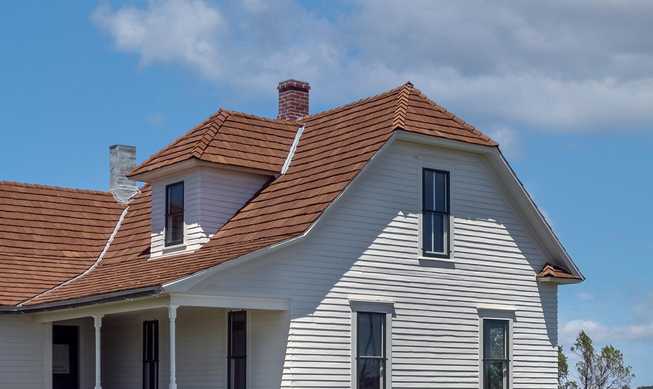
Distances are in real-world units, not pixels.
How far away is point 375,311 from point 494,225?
369cm

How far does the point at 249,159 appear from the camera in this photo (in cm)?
2493

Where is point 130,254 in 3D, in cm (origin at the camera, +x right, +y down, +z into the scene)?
(-444, 136, 2734)

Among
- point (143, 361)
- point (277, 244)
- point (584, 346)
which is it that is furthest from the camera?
point (584, 346)

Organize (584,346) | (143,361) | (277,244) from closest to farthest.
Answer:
(277,244) < (143,361) < (584,346)

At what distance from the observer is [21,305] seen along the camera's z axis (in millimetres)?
24676

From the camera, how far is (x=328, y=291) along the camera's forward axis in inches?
888

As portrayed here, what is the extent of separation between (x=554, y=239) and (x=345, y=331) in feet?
19.1

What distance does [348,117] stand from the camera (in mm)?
25373

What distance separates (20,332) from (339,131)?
7.88m

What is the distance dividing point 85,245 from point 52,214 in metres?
1.24

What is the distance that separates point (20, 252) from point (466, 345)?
408 inches

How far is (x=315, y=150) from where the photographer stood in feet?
82.6

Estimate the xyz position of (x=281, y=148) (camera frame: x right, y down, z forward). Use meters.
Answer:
(-0.97, -0.97, 25.97)

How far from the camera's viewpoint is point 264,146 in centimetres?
2560

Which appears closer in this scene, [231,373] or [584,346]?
[231,373]

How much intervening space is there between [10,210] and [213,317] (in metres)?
7.80

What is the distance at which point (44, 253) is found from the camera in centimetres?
2790

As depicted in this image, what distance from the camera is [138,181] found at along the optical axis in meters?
31.0

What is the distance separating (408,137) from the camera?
924 inches

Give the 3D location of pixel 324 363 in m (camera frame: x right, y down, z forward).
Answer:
(-0.03, 3.12, 22.37)

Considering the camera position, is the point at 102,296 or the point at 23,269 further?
the point at 23,269
